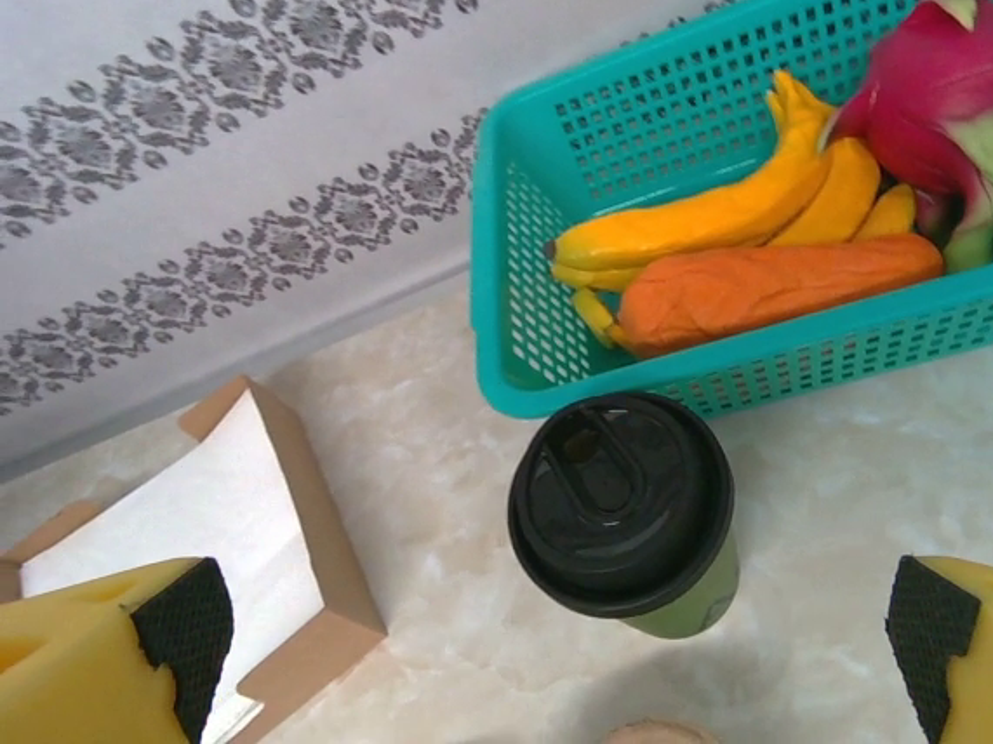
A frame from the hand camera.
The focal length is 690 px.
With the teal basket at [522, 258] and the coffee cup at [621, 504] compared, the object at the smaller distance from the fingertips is the coffee cup.
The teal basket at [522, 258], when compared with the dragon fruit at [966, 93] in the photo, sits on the left.
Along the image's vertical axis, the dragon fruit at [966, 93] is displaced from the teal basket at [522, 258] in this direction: up.
